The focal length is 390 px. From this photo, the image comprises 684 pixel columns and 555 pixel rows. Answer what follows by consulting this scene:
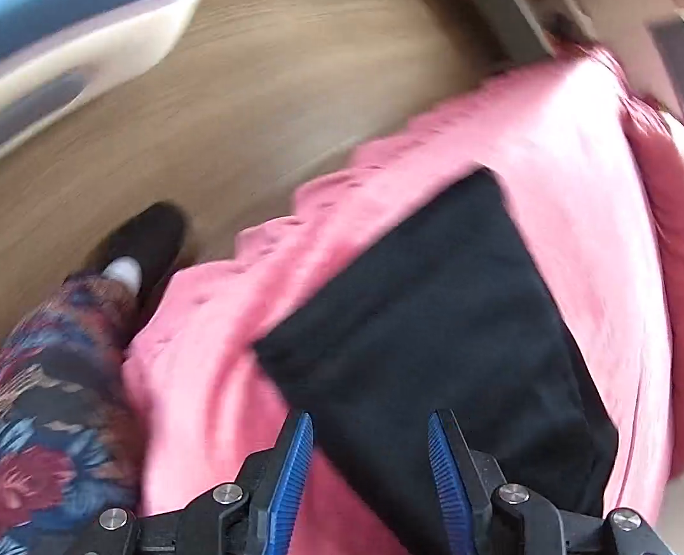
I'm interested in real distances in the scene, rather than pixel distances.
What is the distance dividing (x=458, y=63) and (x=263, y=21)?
74.6 centimetres

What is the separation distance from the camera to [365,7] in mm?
918

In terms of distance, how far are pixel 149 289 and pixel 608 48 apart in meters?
1.815

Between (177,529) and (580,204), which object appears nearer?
(177,529)

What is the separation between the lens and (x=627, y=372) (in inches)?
17.90

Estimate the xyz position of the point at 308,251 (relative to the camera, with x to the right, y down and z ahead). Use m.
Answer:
(-0.023, -0.017, 0.263)

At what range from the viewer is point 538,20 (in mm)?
1107

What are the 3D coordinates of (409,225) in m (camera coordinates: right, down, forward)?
(0.036, -0.029, 0.209)

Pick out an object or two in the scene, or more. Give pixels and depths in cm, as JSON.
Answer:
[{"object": "pants", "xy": [441, 328], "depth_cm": 19.7}]

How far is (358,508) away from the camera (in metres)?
0.161

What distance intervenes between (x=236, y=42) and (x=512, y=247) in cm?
70.5

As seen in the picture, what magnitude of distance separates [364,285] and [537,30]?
145.0 cm

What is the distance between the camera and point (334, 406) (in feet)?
0.532

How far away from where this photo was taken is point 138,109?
0.541 metres

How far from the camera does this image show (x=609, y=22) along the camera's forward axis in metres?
1.077

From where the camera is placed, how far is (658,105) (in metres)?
1.089

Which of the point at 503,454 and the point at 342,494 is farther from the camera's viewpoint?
the point at 503,454

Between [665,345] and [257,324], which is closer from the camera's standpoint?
[257,324]
